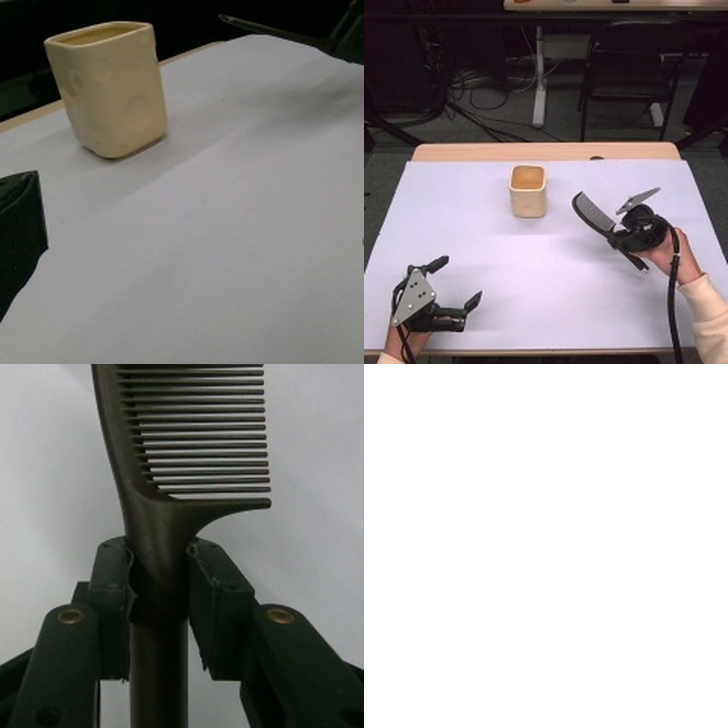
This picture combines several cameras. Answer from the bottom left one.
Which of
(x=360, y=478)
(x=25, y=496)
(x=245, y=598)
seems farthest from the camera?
(x=360, y=478)

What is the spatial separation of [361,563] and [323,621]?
0.035m

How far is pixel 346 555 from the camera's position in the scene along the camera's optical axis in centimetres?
17.5

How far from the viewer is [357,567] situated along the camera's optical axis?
0.174m

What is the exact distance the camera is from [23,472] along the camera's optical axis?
168mm

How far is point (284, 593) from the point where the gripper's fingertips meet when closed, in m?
0.080

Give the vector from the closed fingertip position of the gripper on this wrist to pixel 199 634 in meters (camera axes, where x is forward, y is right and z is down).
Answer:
(-0.028, 0.013, 0.016)

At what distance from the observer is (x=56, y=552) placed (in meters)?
0.159

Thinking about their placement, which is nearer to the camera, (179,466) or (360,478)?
(179,466)

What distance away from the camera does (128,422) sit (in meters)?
0.084

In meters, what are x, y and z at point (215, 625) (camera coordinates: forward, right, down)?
(0.075, 0.007, 0.017)

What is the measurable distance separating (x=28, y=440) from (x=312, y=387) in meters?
0.164

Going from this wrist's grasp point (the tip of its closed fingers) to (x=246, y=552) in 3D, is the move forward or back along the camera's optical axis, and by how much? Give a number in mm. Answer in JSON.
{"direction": "forward", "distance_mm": 57}

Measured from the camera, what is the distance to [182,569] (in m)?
0.091

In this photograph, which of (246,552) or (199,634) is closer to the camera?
(199,634)

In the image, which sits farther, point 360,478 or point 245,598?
point 360,478

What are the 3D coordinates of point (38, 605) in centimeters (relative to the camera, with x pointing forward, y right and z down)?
(15.1, -6.9, 2.9)

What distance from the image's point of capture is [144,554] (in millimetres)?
90

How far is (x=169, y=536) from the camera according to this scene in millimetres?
86

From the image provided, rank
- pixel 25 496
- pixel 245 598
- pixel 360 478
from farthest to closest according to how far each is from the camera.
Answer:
pixel 360 478 > pixel 25 496 > pixel 245 598

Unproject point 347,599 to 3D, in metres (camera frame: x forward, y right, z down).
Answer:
(0.169, 0.077, 0.025)

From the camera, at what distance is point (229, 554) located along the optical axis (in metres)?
0.168

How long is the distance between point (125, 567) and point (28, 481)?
11.5cm

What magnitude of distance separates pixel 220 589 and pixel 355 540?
12.9 centimetres

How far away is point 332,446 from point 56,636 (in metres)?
0.181

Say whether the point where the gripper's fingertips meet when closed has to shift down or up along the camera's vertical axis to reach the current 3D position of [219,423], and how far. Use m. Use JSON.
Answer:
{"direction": "up", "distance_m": 0.037}
